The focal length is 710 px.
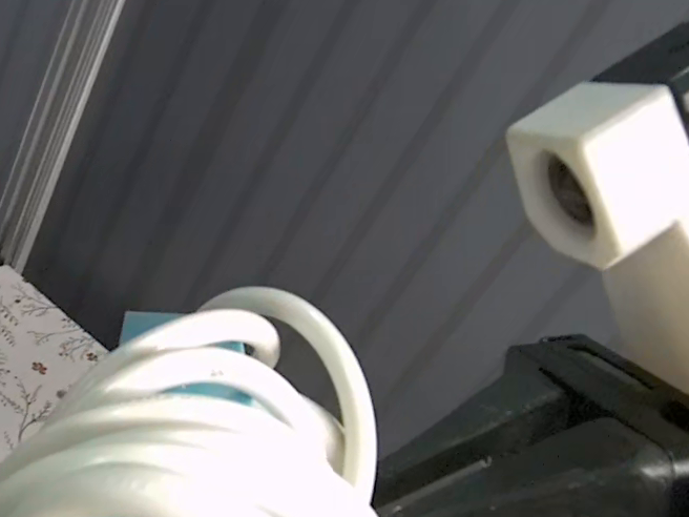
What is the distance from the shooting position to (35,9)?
0.651 meters

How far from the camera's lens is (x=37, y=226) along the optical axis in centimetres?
77.9

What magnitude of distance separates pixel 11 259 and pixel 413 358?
472mm

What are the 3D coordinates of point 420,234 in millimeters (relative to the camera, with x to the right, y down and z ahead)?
(60, -16, 683)

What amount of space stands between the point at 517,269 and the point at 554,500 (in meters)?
0.507

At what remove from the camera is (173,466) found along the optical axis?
9.0 centimetres

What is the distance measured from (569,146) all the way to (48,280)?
746 mm

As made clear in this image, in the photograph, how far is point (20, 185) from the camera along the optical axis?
756mm

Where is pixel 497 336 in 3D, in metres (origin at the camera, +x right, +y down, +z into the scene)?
(0.127, 0.070, 0.683)

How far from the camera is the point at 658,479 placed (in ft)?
0.562

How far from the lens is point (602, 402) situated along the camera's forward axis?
19.4cm

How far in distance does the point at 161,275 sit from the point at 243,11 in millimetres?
260

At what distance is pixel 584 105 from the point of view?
173mm

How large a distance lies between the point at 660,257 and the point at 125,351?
0.120 meters

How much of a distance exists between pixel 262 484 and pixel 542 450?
10.8 cm

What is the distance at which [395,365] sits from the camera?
0.709 m

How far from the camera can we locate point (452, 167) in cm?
66.8

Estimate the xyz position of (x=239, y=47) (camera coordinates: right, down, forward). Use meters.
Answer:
(-0.104, -0.183, 0.695)
